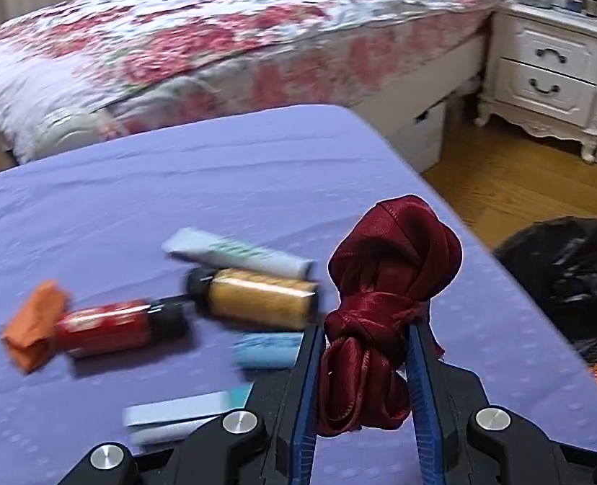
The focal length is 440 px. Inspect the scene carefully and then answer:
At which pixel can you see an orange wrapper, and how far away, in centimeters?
[34, 324], 20.9 centimeters

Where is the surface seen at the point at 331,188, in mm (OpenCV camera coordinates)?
(23, -37, 306)

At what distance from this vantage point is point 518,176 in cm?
144.3

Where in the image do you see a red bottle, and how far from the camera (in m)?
(110,326), 0.200 m

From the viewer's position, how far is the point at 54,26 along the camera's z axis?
0.989 meters

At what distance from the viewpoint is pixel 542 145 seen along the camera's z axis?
5.280 feet

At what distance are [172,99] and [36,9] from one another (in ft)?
8.107

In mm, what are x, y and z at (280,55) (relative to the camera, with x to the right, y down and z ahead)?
(-38, -326, 727)

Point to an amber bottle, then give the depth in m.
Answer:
(254, 295), 0.210 m

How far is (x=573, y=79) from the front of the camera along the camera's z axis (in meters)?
1.364

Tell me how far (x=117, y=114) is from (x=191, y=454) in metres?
0.557

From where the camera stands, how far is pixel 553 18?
4.221 feet

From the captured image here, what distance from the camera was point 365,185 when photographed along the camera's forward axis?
306 mm

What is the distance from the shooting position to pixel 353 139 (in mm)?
364

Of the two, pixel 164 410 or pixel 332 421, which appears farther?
pixel 164 410

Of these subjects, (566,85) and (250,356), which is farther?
(566,85)

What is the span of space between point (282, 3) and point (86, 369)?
0.878 metres

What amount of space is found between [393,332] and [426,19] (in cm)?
119.2

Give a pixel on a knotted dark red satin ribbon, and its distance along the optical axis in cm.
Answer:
[384, 306], 11.2 cm

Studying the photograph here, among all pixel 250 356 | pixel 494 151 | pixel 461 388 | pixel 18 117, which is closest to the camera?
pixel 461 388

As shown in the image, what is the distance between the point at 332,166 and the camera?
329mm

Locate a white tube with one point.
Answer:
(236, 252)
